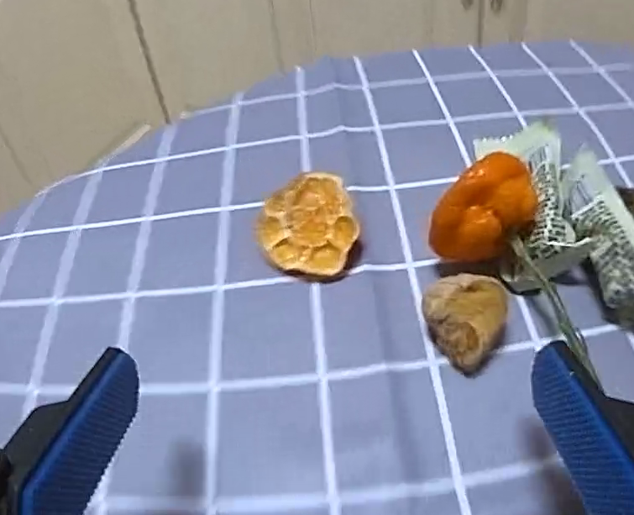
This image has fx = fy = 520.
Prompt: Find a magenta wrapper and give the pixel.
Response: can't see any magenta wrapper

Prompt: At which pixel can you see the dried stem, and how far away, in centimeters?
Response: (563,319), 15.0 centimetres

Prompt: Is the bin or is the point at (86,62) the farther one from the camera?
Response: not visible

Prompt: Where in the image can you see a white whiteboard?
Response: can't see any white whiteboard

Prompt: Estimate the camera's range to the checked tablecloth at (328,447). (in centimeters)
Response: 13.9 centimetres

